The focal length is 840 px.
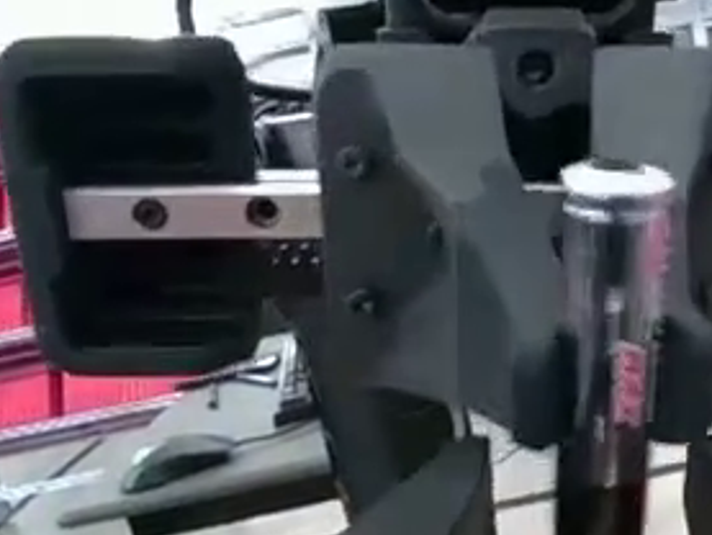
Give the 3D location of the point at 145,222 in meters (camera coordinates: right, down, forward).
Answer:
(-0.042, -0.009, 0.186)

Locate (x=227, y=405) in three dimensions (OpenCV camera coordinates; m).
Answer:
(-0.175, 0.197, 1.232)

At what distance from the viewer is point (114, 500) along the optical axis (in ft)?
3.22

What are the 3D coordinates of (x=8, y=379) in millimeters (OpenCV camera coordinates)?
(-1376, 464, 3684)

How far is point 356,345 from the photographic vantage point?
0.16 m

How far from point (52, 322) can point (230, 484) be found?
80.8cm

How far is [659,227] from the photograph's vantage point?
0.11 meters

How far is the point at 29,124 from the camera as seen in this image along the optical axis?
0.18 metres

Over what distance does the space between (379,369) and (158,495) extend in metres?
0.87

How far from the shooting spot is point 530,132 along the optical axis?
169 mm

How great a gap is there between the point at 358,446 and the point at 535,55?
456mm

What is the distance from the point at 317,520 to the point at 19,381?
144.9 cm

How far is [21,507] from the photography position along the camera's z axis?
3.83 metres

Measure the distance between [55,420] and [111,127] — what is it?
3706 mm

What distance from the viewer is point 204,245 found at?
188 mm

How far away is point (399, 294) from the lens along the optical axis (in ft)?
0.51

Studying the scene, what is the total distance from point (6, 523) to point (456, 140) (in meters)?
4.09

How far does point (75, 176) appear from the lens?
0.19 m
